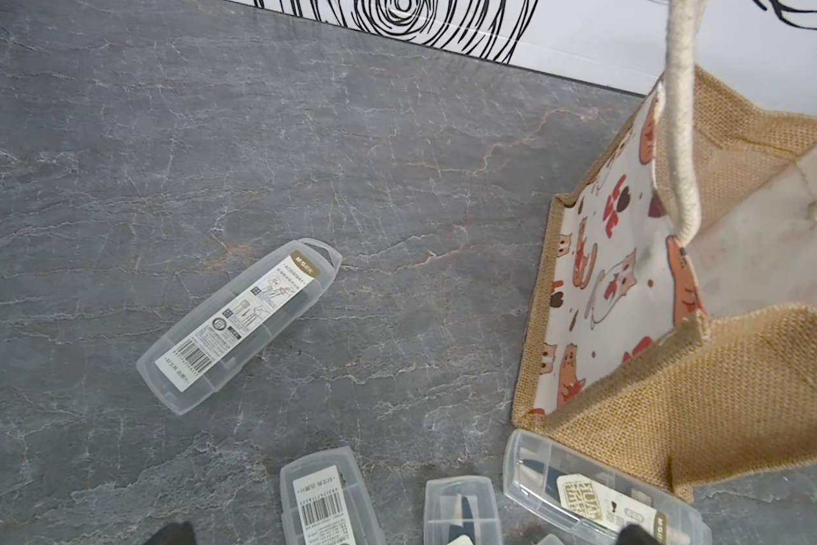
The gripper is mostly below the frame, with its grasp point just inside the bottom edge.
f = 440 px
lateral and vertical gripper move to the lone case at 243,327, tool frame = 10 cm to the left and 5 cm down
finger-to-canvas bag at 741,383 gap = 23 cm
